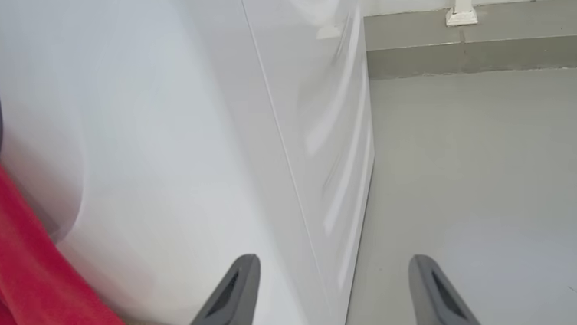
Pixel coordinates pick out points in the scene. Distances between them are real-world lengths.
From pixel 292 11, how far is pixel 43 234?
22.8cm

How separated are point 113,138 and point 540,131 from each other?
0.68 metres

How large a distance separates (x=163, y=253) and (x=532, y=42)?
837 millimetres

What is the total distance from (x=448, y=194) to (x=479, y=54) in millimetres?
408

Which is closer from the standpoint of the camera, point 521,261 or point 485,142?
point 521,261

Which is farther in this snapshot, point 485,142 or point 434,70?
point 434,70

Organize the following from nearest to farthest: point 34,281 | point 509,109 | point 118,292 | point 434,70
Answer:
point 34,281, point 118,292, point 509,109, point 434,70

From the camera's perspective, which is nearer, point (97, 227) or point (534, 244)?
point (97, 227)

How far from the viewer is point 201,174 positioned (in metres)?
0.20

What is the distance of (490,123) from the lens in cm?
67.1

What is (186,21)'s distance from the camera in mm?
153

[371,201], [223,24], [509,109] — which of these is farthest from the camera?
[509,109]

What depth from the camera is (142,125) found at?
0.19 meters

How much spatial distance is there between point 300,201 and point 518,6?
0.93 meters

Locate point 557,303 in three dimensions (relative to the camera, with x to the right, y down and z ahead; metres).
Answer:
(0.303, 0.158, 0.378)

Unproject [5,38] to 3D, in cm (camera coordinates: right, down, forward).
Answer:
(-13.9, -6.0, 20.0)

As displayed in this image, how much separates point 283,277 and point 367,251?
0.929ft

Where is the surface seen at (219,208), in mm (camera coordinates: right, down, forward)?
(-39, 26, 213)

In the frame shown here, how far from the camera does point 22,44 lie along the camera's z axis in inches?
7.76

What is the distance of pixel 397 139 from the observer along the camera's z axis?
69.3 centimetres

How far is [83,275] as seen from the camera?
0.32 meters

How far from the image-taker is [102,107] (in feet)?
0.62

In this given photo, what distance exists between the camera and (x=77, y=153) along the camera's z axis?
0.735ft
